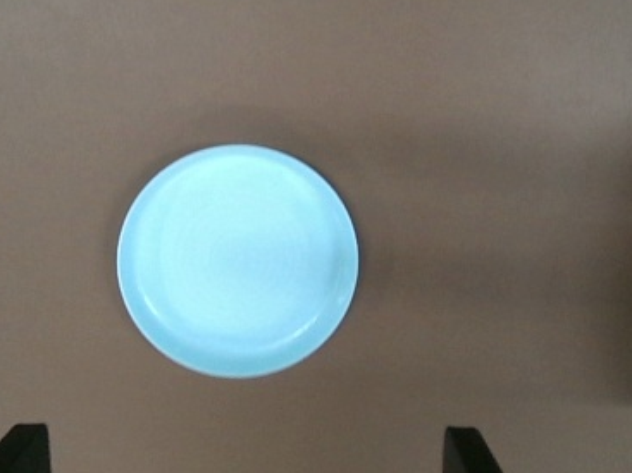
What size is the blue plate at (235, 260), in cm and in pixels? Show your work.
Real size: about 18.7 cm
Edge pixels: (117, 261), (359, 261)
Size in the image = 359 - 117 = 242 px
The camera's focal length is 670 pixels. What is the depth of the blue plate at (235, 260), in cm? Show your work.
Distance = focal length * real size / size in the image = 670 * 18.7 / 242 = 51.8 cm
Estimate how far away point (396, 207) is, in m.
0.534
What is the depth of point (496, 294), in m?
0.555
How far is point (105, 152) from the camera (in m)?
0.509
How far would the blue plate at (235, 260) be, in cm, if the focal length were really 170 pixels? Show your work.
Distance = focal length * real size / size in the image = 170 * 18.7 / 242 = 13.1 cm
